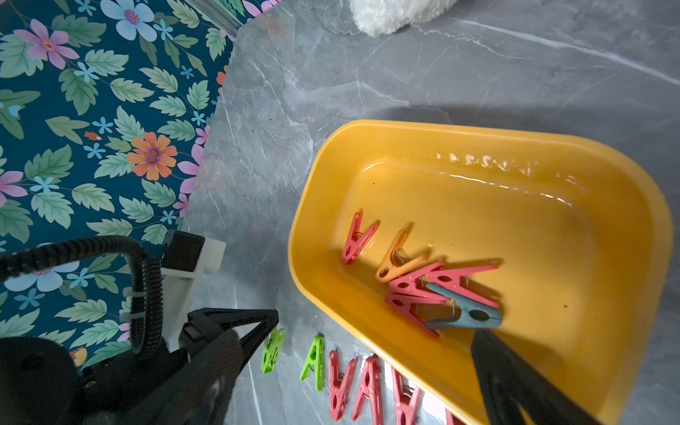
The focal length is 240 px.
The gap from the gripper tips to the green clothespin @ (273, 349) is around twenty-three centimetres.
